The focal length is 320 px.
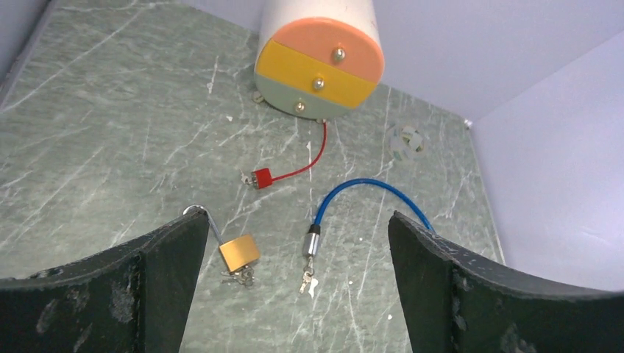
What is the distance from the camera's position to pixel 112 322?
76 mm

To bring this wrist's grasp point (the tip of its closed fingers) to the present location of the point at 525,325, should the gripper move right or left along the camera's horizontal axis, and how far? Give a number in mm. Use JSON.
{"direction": "right", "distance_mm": 44}

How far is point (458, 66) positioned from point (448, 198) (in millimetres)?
371

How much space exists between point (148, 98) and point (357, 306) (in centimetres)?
54.4

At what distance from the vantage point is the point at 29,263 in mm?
402

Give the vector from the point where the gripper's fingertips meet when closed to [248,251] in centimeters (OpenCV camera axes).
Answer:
(-9.8, 10.3, 37.9)

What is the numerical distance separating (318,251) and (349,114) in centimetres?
37.4

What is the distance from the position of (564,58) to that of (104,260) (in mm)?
1131

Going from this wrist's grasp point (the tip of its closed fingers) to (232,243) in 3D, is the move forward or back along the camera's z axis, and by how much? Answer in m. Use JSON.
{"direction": "forward", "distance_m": 0.373}

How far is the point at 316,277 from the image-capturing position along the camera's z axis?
58.3 centimetres

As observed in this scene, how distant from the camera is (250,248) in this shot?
0.533 metres

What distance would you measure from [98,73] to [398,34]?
2.153 ft

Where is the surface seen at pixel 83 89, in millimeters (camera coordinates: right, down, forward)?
(-377, -148, 521)

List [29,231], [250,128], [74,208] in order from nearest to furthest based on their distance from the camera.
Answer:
[29,231]
[74,208]
[250,128]

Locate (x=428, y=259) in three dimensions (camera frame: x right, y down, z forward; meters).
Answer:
(0.036, 0.025, 0.097)

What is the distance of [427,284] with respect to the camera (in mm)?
99

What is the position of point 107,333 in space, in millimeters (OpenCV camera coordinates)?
(-48, 37, 74)

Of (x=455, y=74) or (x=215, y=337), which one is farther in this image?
(x=455, y=74)

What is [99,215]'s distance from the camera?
459 mm

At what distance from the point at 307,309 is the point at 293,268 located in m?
0.074

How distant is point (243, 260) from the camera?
0.519 metres

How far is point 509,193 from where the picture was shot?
94.8 centimetres

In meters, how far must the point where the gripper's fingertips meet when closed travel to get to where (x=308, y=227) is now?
0.475

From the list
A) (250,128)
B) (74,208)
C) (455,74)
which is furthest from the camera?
(455,74)

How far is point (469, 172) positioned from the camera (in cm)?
96.5

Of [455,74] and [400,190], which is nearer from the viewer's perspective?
[400,190]

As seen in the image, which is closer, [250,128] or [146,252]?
[146,252]
